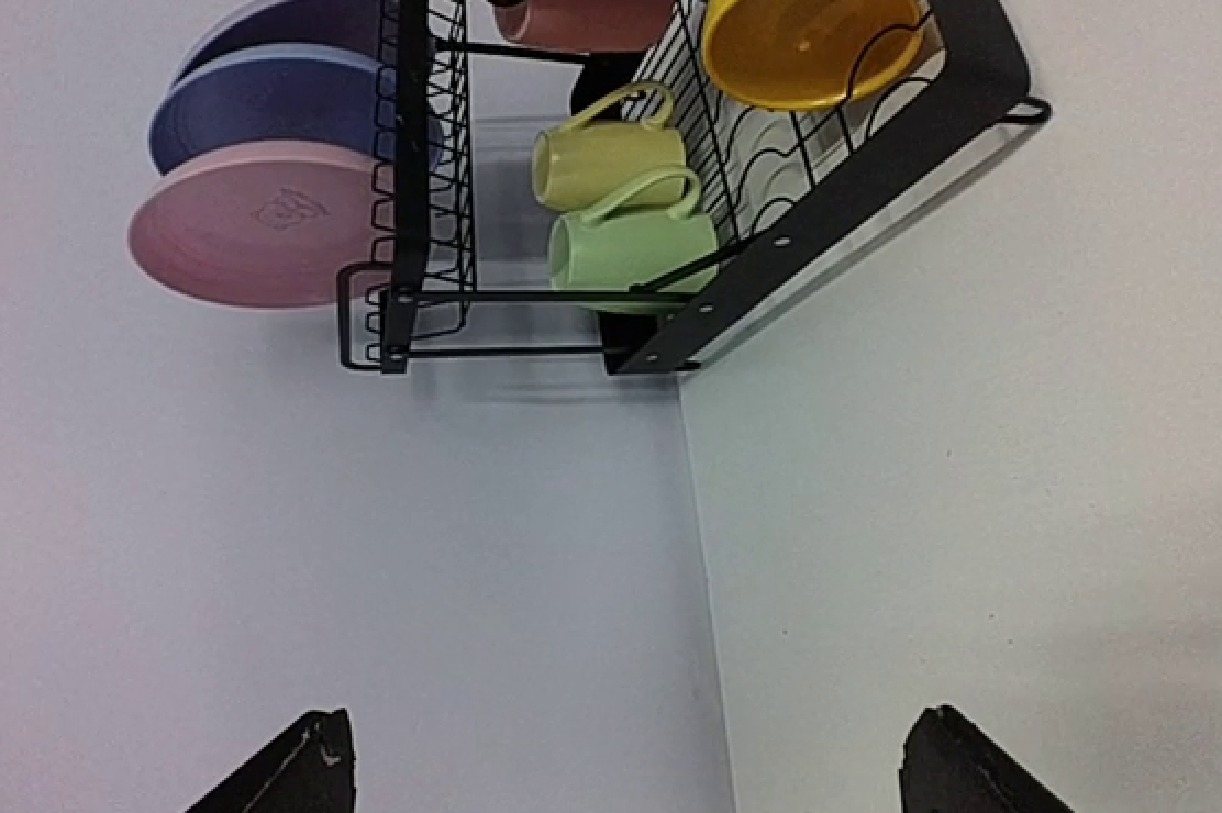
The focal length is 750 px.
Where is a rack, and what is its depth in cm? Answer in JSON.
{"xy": [853, 163], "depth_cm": 30.2}
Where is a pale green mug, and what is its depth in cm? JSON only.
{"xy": [614, 244], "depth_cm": 48.7}
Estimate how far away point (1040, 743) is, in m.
0.286
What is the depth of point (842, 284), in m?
0.425
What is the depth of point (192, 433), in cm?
53.0
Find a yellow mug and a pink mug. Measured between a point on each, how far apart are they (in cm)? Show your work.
Yellow mug: pixel (585, 159), depth: about 52.4 cm
Pink mug: pixel (598, 3), depth: about 43.8 cm
Difference in the image plane: about 8.2 cm
Depth difference = 52.4 - 43.8 = 8.6 cm
Distance = sqrt(difference in the image plane^2 + depth difference^2) = sqrt(8.2^2 + 8.6^2) = 11.9 cm
